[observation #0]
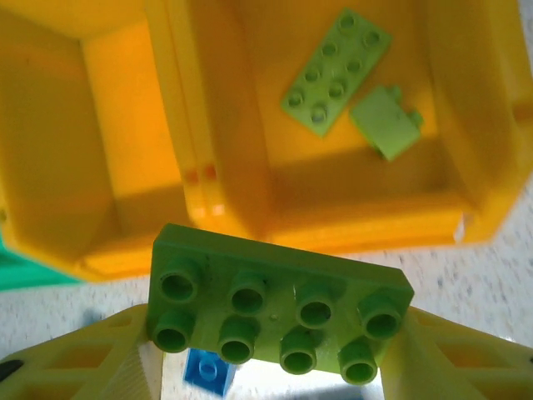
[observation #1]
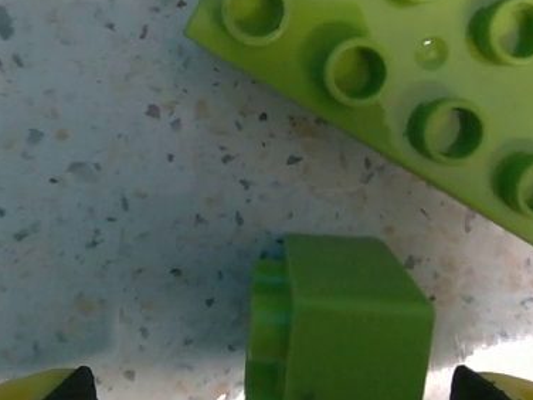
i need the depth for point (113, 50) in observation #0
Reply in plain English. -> It's about 8.8 in away.
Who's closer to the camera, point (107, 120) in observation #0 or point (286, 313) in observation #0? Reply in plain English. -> Point (286, 313) in observation #0 is closer.
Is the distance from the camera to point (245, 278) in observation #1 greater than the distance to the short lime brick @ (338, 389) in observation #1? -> Yes
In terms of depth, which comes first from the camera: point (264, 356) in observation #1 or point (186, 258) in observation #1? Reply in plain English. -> Point (264, 356) in observation #1 is closest.
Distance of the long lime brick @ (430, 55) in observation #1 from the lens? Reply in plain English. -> 3.0 in or so.
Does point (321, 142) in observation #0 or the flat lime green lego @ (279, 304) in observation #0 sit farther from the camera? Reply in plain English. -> Point (321, 142) in observation #0, it's more distant.
